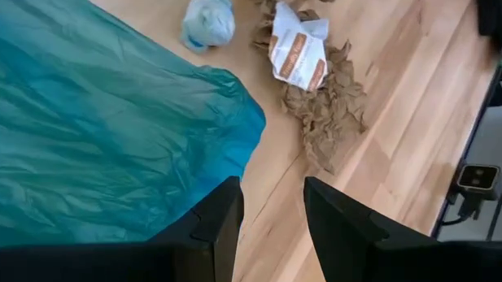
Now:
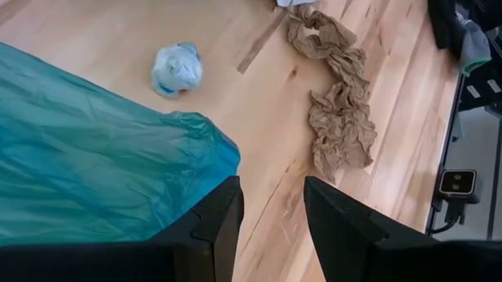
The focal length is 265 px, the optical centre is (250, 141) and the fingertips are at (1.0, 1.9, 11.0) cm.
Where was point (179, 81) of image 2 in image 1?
[211, 35]
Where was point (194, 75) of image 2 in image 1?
[226, 29]
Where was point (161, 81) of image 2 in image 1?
[191, 34]
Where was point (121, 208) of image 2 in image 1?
[143, 159]
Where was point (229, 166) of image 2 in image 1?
[254, 130]
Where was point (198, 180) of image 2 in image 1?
[223, 140]
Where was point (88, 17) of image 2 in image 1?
out of view
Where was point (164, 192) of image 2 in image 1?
[187, 148]
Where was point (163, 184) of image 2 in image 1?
[186, 140]
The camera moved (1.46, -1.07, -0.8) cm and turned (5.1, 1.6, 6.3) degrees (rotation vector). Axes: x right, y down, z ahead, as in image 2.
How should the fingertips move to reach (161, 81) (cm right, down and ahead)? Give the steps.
Same point in image 1: (191, 34)
Lens distortion: small
With the camera's turn undone = (191, 34) rotated by (-5.1, -1.6, -6.3) degrees = (175, 67)
Parallax in x = 175 - 161 = 14 px
Pixels from centre = 175 - 250 = -75 px
Depth = (focal length * move right - pixels from centre * move ahead) / parallax = (265 * 1.46 - (-75) * (-0.8)) / 14 = (386.9 - 60) / 14 = 326.9 / 14 = 23.3 cm
Right of the camera = (x - centre x) * depth / focal length = (161 - 250) * 23.3 / 265 = -7.8 cm
Down from the camera = (y - centre y) * depth / focal length = (81 - 141) * 23.3 / 265 = -5.3 cm
From the fingertips = (right, down, depth) - fingertips = (-7.8, -5.3, 23.3) - (1.0, 1.9, 11.0) = (-8.8, -7.2, 12.3) cm
Between the fingers? no
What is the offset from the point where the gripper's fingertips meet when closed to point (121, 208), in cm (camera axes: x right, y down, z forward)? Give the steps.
Same point in image 1: (143, 159)
Lens distortion: small
With the camera's turn undone = (143, 159) rotated by (-5.1, -1.6, -6.3) degrees = (137, 196)
Parallax in x = 137 - 121 = 16 px
Pixels from centre = 137 - 250 = -113 px
Depth = (focal length * move right - pixels from centre * move ahead) / parallax = (265 * 1.46 - (-113) * (-0.8)) / 16 = (386.9 - 90.4) / 16 = 296.5 / 16 = 18.5 cm
Right of the camera = (x - centre x) * depth / focal length = (121 - 250) * 18.5 / 265 = -9.0 cm
Down from the camera = (y - centre y) * depth / focal length = (208 - 141) * 18.5 / 265 = 4.7 cm
From the fingertips = (right, down, depth) - fingertips = (-9.0, 4.7, 18.5) - (1.0, 1.9, 11.0) = (-10.0, 2.8, 7.5) cm
Between the fingers? no
